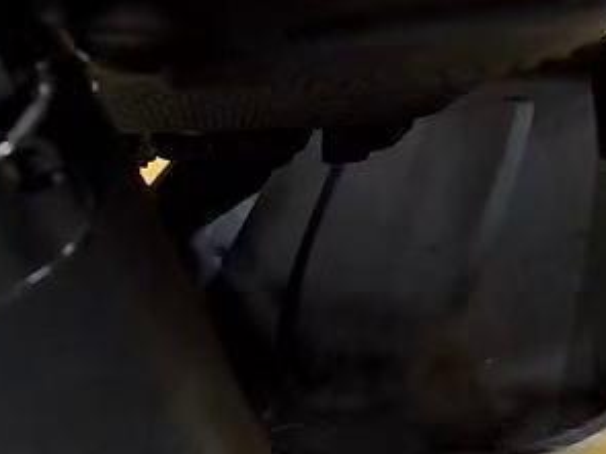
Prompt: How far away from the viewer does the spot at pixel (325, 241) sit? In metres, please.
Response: About 0.149 m.

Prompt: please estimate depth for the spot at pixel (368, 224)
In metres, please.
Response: About 0.156 m.

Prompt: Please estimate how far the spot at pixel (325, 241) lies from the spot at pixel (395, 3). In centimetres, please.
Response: About 9.5 cm.

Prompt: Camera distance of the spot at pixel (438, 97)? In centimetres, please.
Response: About 7.4 cm.

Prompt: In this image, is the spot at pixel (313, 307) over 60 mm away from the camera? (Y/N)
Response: Y.

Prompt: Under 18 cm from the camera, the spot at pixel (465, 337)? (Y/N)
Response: Y.

